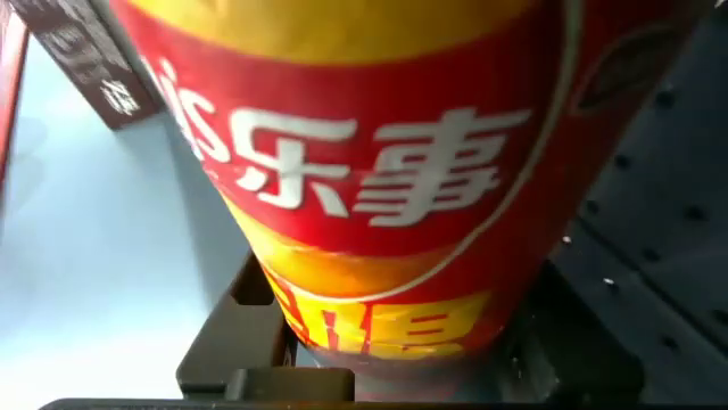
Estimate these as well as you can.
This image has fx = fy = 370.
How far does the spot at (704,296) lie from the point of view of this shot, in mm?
124 mm
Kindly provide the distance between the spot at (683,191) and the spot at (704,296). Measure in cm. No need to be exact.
4 cm
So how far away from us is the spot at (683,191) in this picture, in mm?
115 mm
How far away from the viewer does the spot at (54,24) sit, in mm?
244 mm
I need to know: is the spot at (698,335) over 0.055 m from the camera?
yes
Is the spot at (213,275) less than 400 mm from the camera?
yes
